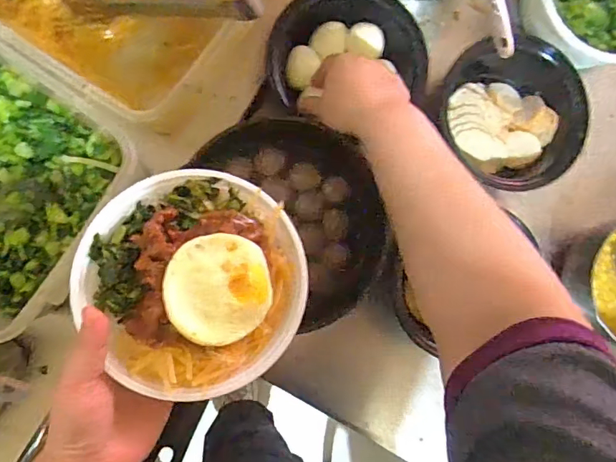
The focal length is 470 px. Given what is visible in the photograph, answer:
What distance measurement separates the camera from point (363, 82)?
414 mm

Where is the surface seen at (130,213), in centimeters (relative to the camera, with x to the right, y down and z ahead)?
(-12.8, -1.3, 34.1)

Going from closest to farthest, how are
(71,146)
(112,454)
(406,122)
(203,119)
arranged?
(112,454), (406,122), (71,146), (203,119)

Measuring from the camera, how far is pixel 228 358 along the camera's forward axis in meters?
0.34

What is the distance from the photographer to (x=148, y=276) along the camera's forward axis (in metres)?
0.33

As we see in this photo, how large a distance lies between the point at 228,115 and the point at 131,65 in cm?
11.0

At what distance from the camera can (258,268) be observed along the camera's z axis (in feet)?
1.10

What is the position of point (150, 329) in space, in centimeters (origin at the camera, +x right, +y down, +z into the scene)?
(-10.9, 6.8, 32.4)

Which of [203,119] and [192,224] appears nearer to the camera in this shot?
[192,224]

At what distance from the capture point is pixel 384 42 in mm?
526

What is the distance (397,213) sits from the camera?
14.51 inches

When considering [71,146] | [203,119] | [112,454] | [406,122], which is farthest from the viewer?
[203,119]

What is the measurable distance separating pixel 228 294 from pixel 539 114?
0.43 metres

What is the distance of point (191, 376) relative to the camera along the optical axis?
12.86 inches

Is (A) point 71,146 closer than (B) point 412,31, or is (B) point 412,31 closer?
(A) point 71,146

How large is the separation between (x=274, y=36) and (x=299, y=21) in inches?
1.44

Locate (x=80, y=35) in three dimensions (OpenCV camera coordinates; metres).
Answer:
(-0.228, -0.196, 0.475)

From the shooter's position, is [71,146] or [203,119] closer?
[71,146]

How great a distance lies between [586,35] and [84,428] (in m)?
0.64

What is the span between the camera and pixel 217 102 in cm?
50.0

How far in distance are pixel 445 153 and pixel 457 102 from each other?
8.97 inches

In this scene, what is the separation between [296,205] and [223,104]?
0.430ft

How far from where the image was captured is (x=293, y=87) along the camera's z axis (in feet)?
1.73
